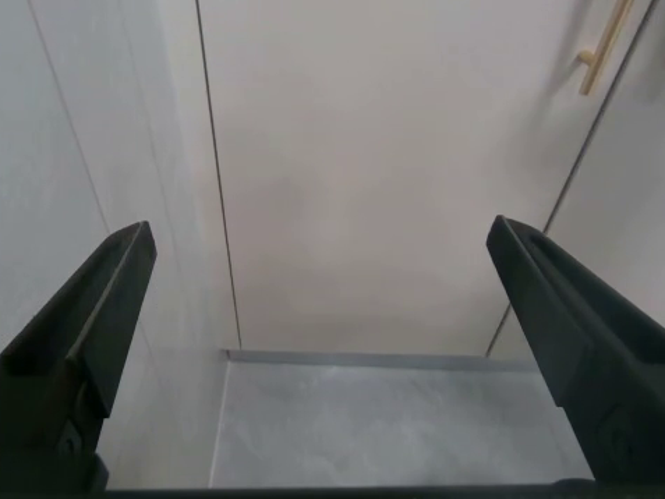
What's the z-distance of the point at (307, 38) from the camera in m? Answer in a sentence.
The image puts the point at (307, 38) at a depth of 0.435m.
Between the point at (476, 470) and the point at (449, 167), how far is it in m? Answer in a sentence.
A string stretched from the point at (449, 167) to the point at (476, 470) would measure 0.485m.
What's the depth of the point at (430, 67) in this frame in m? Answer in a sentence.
The point at (430, 67) appears at a camera distance of 0.459m.
